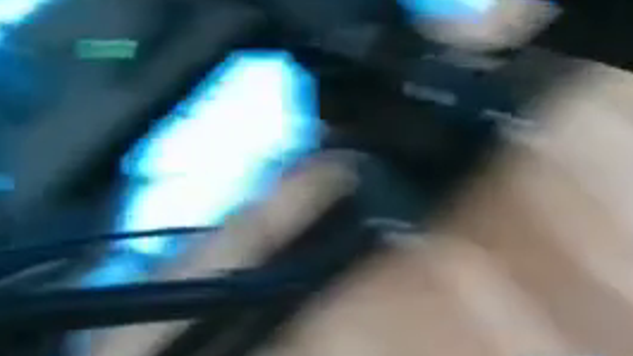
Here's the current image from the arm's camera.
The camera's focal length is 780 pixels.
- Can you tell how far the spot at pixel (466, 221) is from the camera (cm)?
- Somewhere near 52 cm.
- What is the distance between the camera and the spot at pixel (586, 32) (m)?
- Looks like 0.24 m.
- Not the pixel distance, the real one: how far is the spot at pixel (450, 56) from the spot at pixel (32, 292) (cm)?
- It's about 31 cm.
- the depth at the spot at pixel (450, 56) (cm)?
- It's roughly 55 cm from the lens.
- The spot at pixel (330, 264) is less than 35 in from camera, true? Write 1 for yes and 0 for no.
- 1
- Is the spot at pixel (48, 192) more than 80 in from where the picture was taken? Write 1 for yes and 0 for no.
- 0
